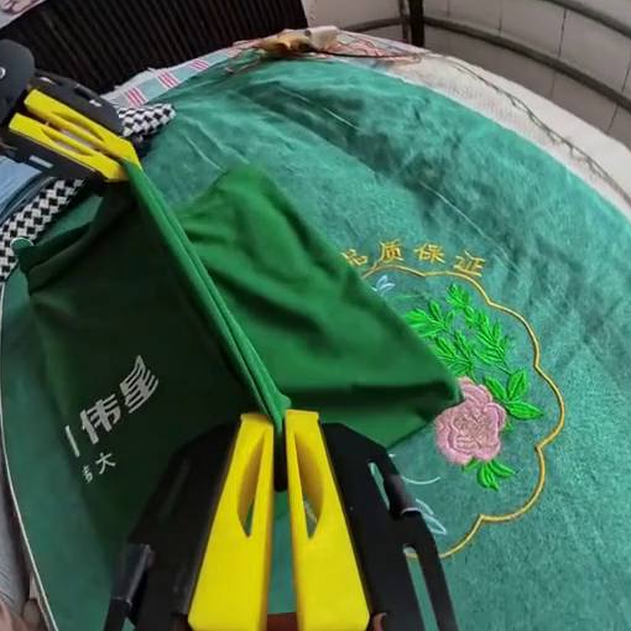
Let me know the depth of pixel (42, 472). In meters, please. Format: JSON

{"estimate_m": 0.293}

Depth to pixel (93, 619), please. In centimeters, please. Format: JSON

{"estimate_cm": 19.9}

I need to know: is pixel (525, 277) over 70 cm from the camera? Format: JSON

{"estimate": false}

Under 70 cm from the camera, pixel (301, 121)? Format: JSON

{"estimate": true}

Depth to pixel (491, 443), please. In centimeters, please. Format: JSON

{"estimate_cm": 24.8}

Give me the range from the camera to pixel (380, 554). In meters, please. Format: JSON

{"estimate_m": 0.061}

